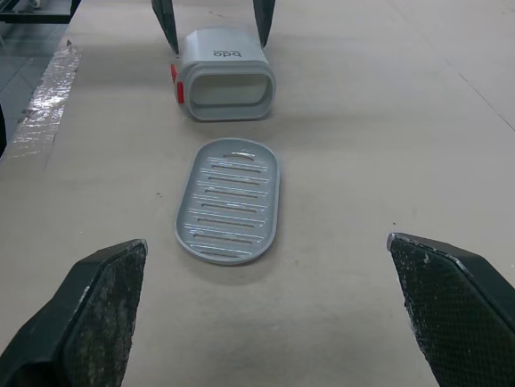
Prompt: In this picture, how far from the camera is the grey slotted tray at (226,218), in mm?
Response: 198 mm

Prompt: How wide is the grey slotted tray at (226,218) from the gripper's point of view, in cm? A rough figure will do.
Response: 6 cm

